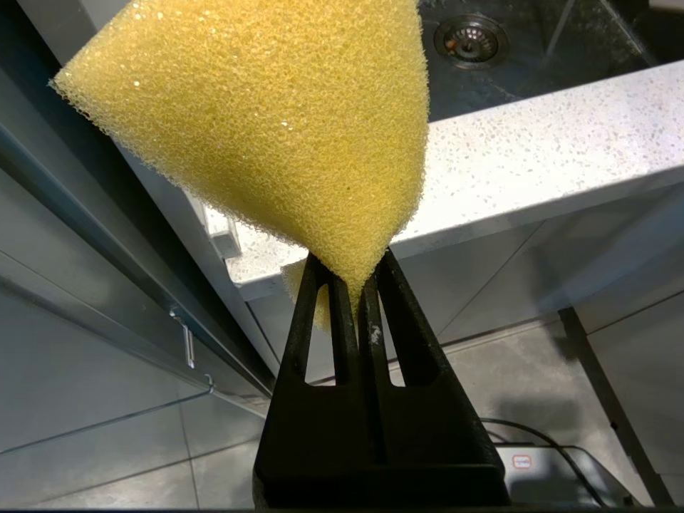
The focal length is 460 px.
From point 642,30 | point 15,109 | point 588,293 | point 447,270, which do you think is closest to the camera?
point 15,109

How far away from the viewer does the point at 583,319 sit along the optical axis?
3.538ft

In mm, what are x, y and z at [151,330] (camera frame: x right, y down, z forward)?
(-133, 52, 314)

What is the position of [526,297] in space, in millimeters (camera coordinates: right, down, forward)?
(321, 72, 833)

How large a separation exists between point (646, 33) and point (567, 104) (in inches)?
16.66

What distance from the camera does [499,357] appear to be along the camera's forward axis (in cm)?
110.7

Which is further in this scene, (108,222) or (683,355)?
(683,355)

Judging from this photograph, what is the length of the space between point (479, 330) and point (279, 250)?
2.564 feet

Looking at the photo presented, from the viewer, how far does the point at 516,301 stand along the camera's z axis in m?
0.84

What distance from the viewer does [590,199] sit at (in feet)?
1.31

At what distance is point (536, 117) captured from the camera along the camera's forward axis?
1.345 feet

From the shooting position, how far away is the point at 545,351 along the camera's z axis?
1.11 meters

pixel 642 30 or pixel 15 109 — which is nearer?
pixel 15 109

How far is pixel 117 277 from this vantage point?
0.27 meters

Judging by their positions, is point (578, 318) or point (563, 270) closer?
point (563, 270)

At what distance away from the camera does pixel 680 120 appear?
1.374ft

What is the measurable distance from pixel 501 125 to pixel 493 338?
0.81m

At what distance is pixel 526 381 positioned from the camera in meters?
1.09

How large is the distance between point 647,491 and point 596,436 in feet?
0.45

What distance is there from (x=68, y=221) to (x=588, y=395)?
3.797 feet

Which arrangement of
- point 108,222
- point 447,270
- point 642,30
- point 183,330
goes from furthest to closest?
1. point 642,30
2. point 447,270
3. point 183,330
4. point 108,222

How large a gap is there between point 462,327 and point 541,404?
302 mm

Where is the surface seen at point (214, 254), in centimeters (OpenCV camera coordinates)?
(-9.4, -0.1, 33.6)
